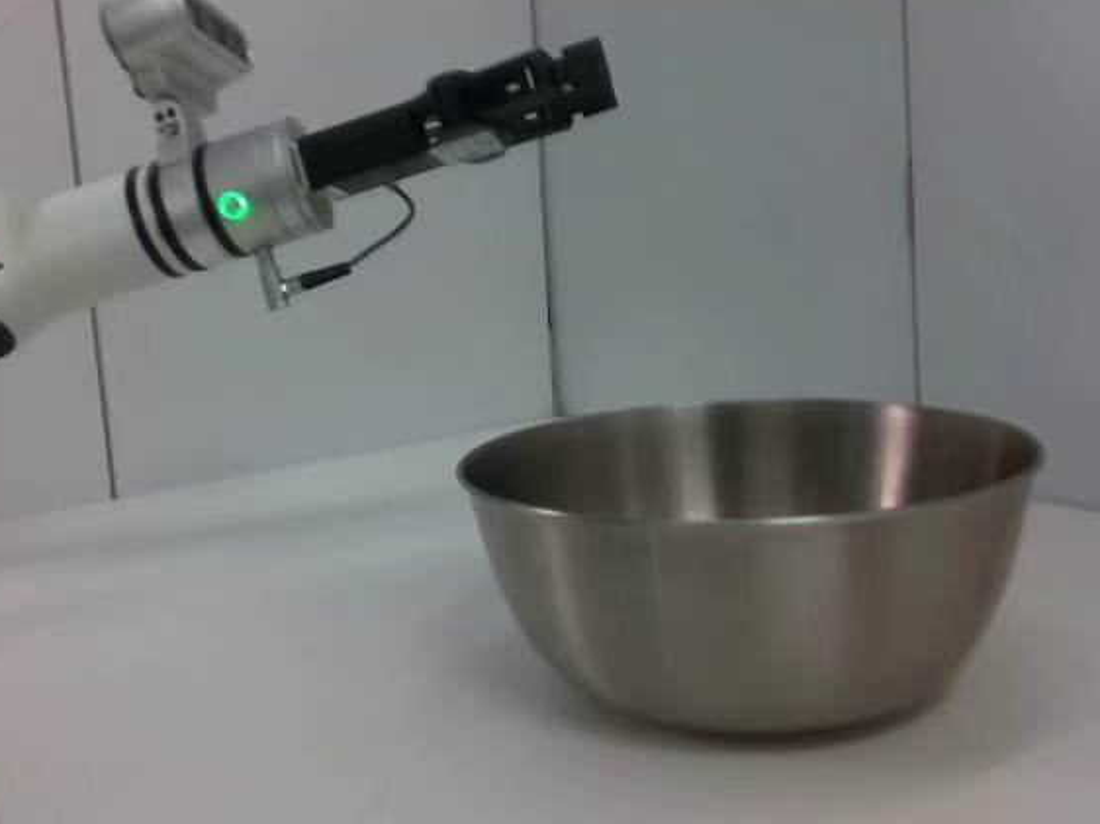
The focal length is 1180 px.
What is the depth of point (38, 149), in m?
0.842
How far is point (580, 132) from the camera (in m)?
1.004
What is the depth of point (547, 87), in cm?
57.3
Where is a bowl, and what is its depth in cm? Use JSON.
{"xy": [783, 564], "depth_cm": 36.5}
